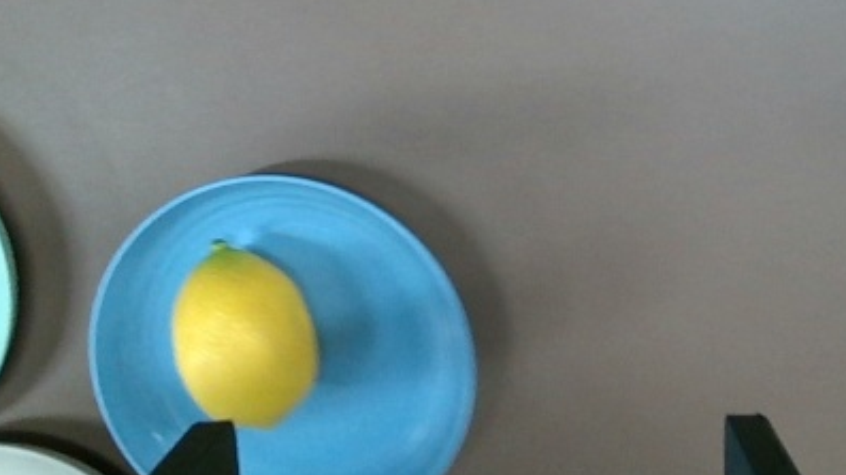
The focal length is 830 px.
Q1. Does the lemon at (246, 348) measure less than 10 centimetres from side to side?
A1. Yes.

